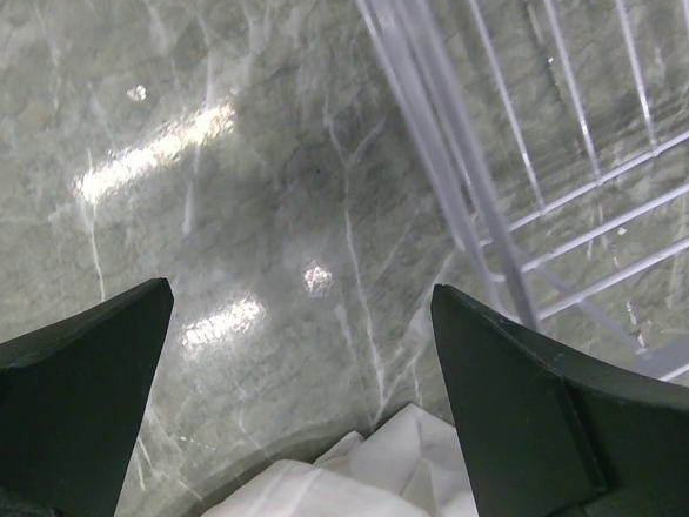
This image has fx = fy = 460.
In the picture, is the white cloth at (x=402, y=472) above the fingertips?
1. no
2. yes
1
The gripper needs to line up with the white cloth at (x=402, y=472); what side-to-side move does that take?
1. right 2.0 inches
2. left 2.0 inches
1
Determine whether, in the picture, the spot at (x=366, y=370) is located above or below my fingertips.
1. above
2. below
2
